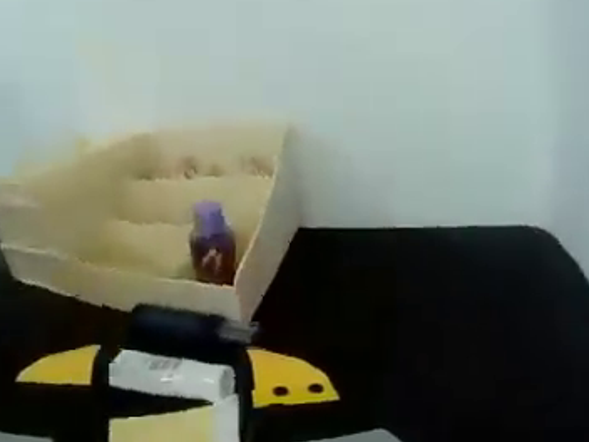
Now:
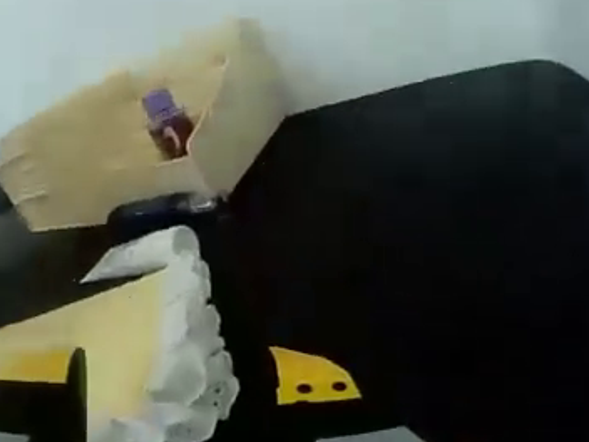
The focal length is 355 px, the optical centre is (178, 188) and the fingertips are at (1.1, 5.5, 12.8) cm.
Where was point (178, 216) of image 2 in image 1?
[212, 345]
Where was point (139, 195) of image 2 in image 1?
[166, 301]
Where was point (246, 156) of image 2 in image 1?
[269, 275]
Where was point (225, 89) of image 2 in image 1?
[267, 212]
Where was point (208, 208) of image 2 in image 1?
[241, 341]
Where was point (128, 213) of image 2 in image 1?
[151, 318]
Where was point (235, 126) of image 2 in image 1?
[268, 248]
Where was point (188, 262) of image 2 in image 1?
[234, 414]
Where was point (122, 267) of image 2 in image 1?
[150, 384]
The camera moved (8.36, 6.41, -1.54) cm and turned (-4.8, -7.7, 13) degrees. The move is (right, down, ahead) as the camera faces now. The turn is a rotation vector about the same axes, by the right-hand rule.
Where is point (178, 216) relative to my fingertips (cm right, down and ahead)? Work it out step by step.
Same point in image 1: (212, 345)
Lens distortion: large, but it mostly cancels out here
Without the rotation = (212, 345) rotated by (4.8, 7.7, -13) degrees = (290, 298)
Shift in x = 290 - 178 = 112 px
Pixels from centre = 290 - 178 = 112 px
Depth = (focal length * move right - pixels from centre * move ahead) / shift = (355 * 8.36 - 112 * (-1.54)) / 112 = (2967.8 - (-172.48)) / 112 = 3140.28 / 112 = 28.0 cm
Right of the camera = (x - centre x) * depth / focal length = (178 - 178) * 28.0 / 355 = 0.0 cm
Down from the camera = (y - centre y) * depth / focal length = (216 - 188) * 28.0 / 355 = 2.2 cm
From the fingertips = (right, down, depth) - fingertips = (0.0, 2.2, 28.0) - (1.1, 5.5, 12.8) = (-1.1, -3.3, 15.2) cm
Between the fingers? no
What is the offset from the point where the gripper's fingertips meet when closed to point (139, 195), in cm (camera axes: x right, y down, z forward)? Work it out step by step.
Same point in image 1: (166, 301)
Lens distortion: small
Without the rotation = (166, 301) rotated by (4.8, 7.7, -13) degrees = (235, 265)
Shift in x = 235 - 139 = 96 px
Pixels from centre = 235 - 178 = 57 px
Depth = (focal length * move right - pixels from centre * move ahead) / shift = (355 * 8.36 - 57 * (-1.54)) / 96 = (2967.8 - (-87.78)) / 96 = 3055.58 / 96 = 31.8 cm
Right of the camera = (x - centre x) * depth / focal length = (139 - 178) * 31.8 / 355 = -3.5 cm
Down from the camera = (y - centre y) * depth / focal length = (195 - 188) * 31.8 / 355 = 0.6 cm
From the fingertips = (right, down, depth) - fingertips = (-3.5, 0.6, 31.8) - (1.1, 5.5, 12.8) = (-4.6, -4.9, 19.0) cm
Between the fingers? no
